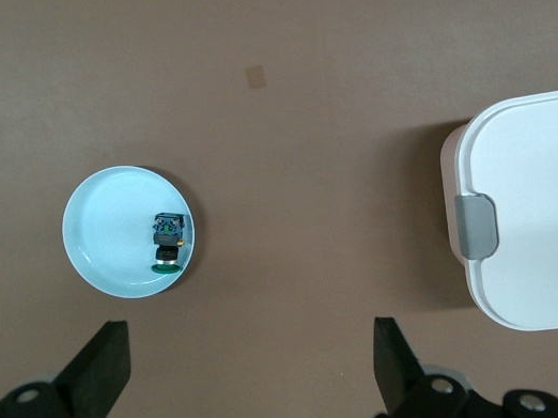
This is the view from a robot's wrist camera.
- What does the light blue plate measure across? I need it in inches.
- 7in
